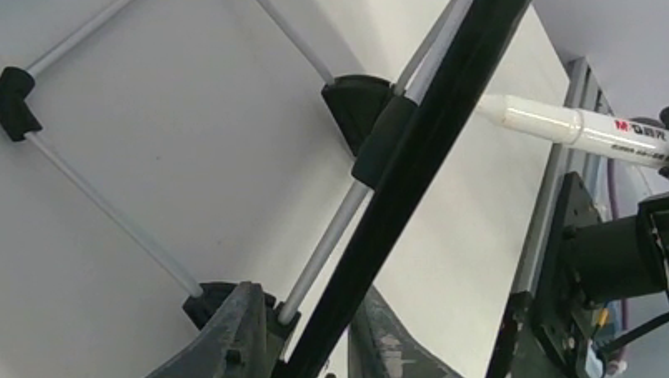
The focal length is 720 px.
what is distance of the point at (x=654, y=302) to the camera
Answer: 69.4 centimeters
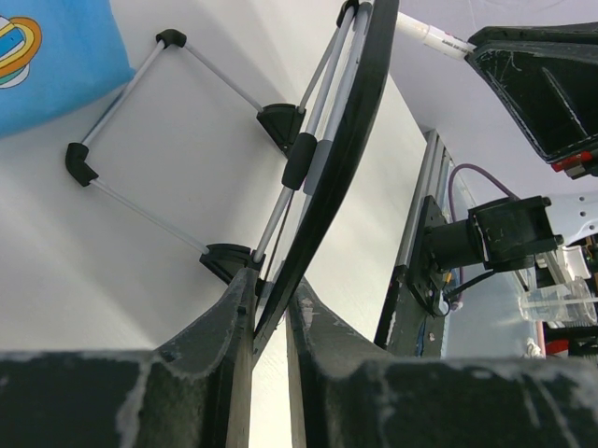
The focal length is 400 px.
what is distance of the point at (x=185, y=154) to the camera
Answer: 28.9 centimeters
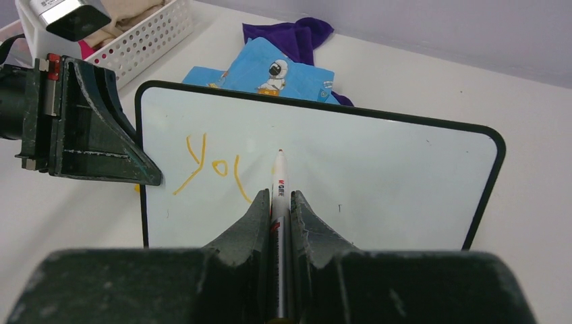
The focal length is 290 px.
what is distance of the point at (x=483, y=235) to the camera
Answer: 35.9 centimeters
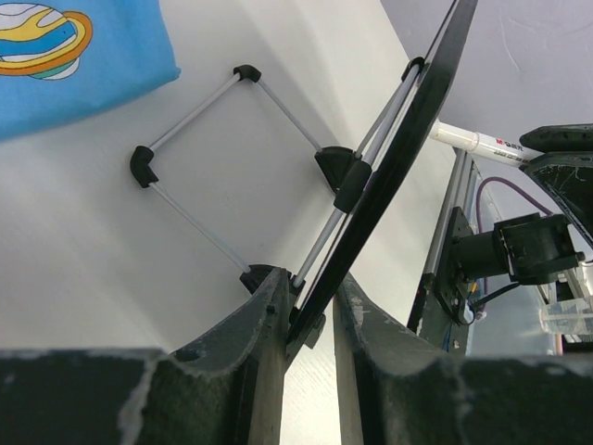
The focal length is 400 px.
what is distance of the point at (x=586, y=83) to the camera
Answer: 63.6 centimeters
